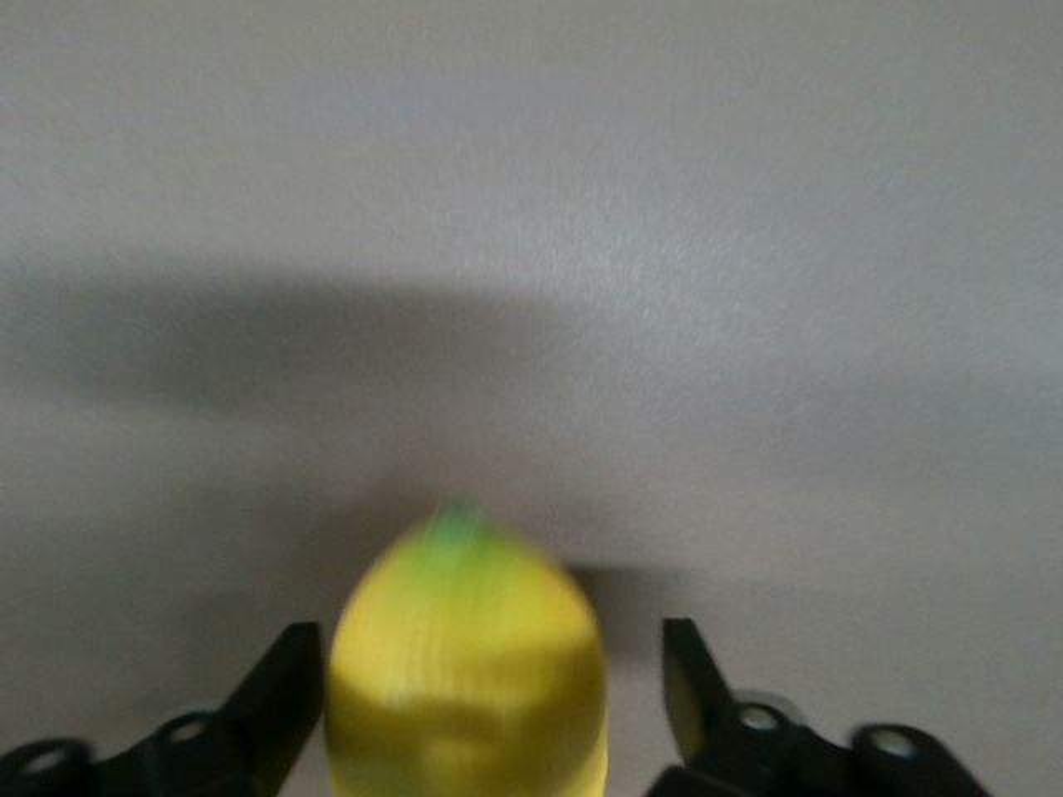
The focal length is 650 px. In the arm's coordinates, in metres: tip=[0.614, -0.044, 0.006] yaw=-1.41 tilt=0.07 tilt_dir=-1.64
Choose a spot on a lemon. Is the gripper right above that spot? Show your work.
Lemon: pixel (467, 688)
Spot straight below the gripper: (493, 635)
Gap right in the image ≈ -0.005 m
Gap up in the image ≈ 0.011 m (measured parallel to the ground, though from here the point appears below the landing spot)
Image right, in the arm's axes = (cos(yaw), sin(yaw)) = (cos(-1.41), sin(-1.41)) = (0.160, -0.987)
Image up, in the arm's axes = (-sin(yaw), cos(yaw)) = (0.987, 0.160)
Move = gap right × image right + gap up × image up = -0.005 × (0.160, -0.987) + 0.011 × (0.987, 0.160) = (0.010, 0.007) m
Goal = tip + move = (0.614, -0.044) + (0.010, 0.007) = (0.624, -0.037) m
Distance to move = √(0.010² + 0.007²) = 0.012 m
Lined up (within 0.02 m)? 0.012 < 0.02, so yes
